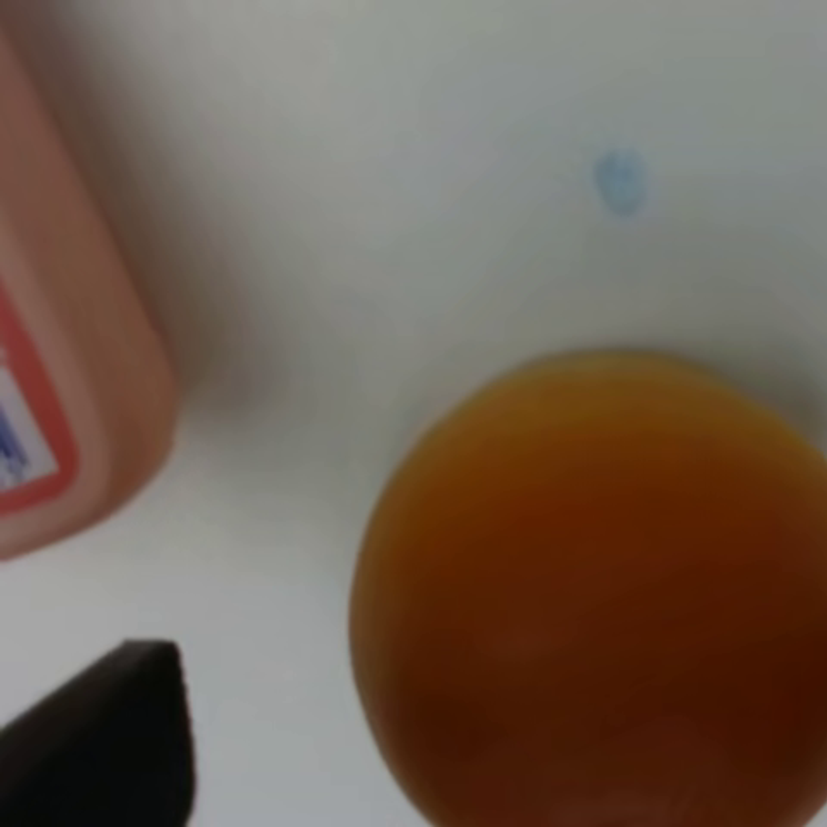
| TCP lateral offset to the fruit at x=622, y=586 | 0.4 centimeters right |
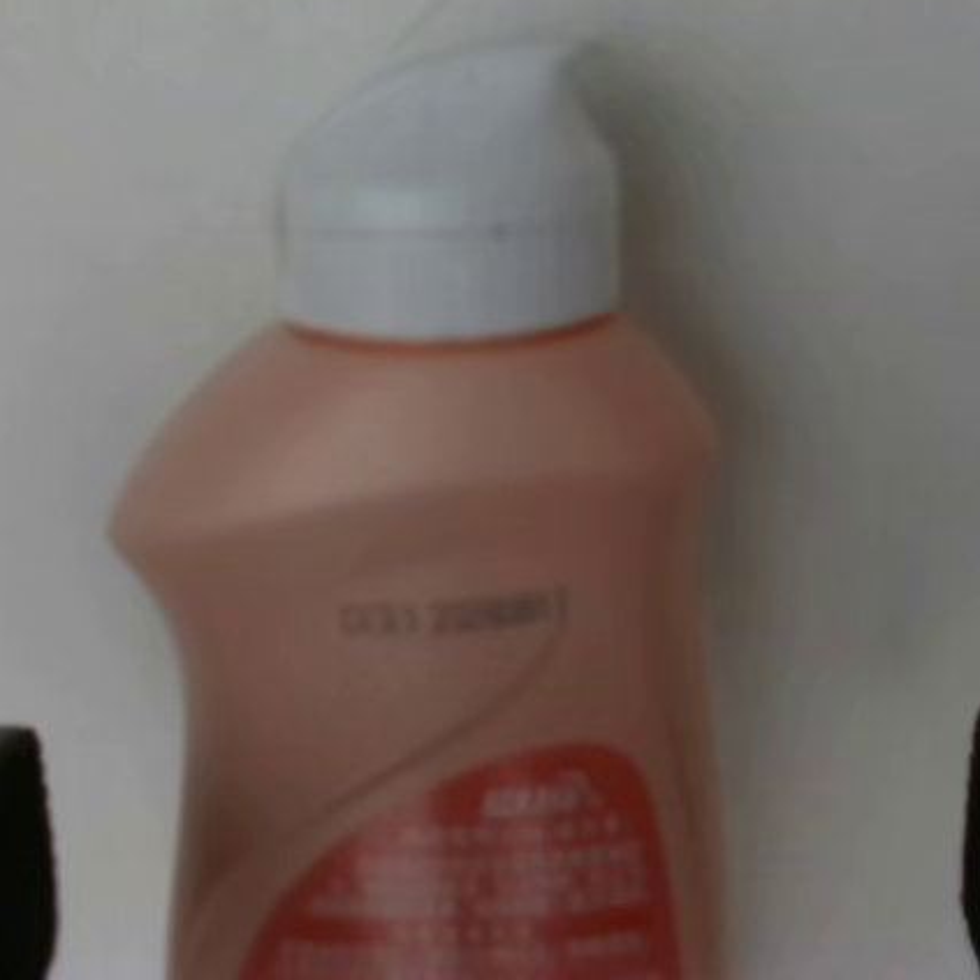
| TCP lateral offset to the pink bottle at x=441, y=635 | 0.6 centimeters left |
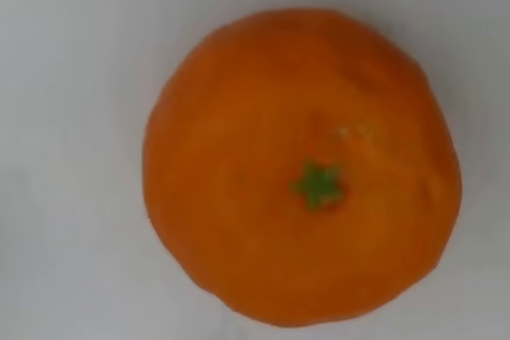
| TCP lateral offset to the orange at x=303, y=167 | 1.1 centimeters right |
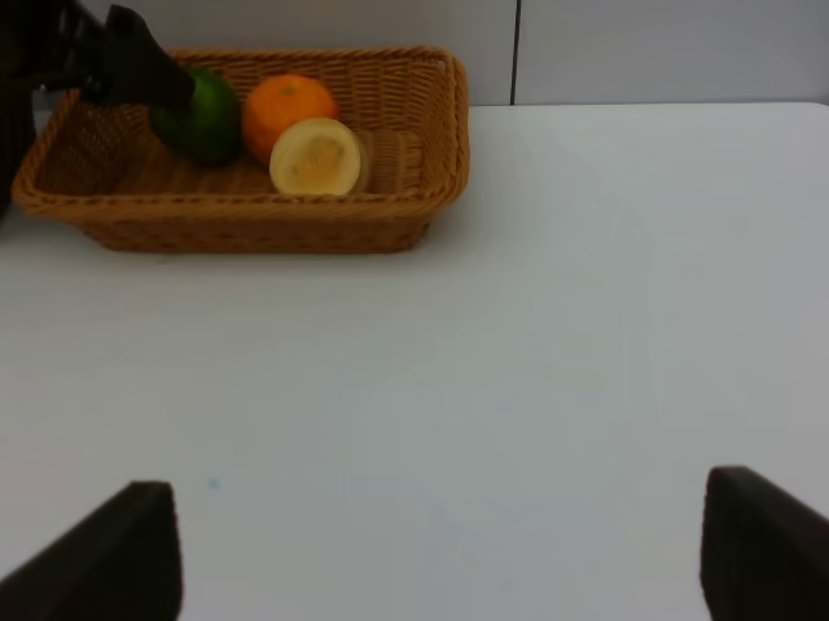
| TCP lateral offset to the tan basket at x=261, y=233 | 10.2 centimeters left |
